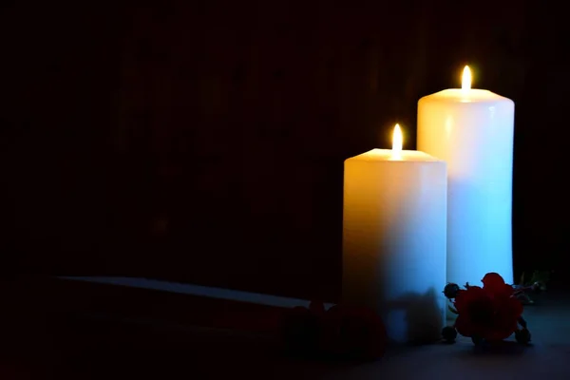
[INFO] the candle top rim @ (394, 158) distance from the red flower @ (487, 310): 11.9 centimeters
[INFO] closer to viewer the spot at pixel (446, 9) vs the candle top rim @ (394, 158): the candle top rim @ (394, 158)
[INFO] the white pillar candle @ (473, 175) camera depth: 96.8 centimeters
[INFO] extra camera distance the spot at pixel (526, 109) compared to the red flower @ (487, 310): 35.1 centimeters
